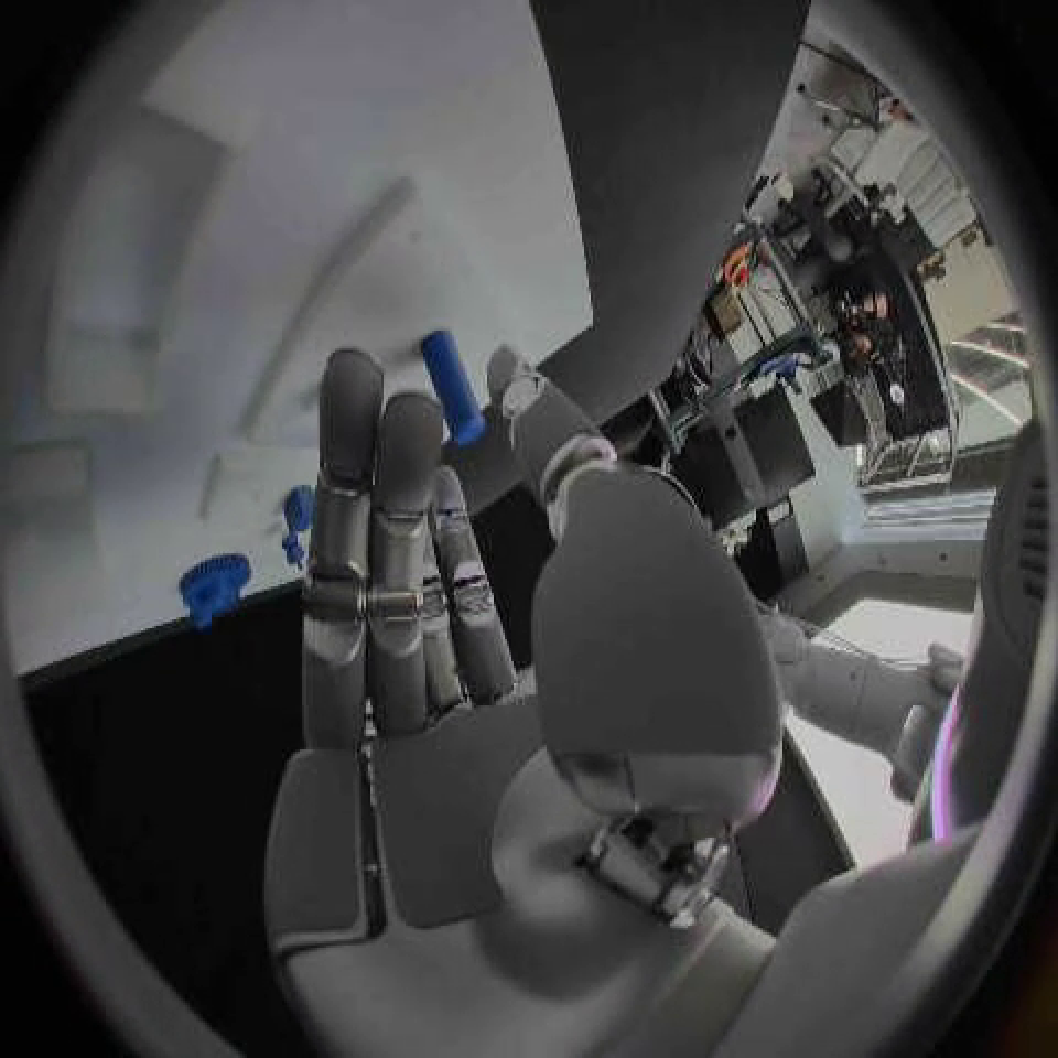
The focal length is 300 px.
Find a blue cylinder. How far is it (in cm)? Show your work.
Position in the image: (463, 419)
Endpoints: (433, 334), (473, 442)
Size in the image = sqrt((473 - 433)^2 + (442 - 334)^2) = 115 px
Actual size ≈ 4.6 cm
Depth = focal length * actual size / size in the image = 300 * 4.6 / 115 = 12.0 cm
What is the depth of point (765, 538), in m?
2.451
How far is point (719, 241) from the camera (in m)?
0.168
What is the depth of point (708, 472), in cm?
100.8
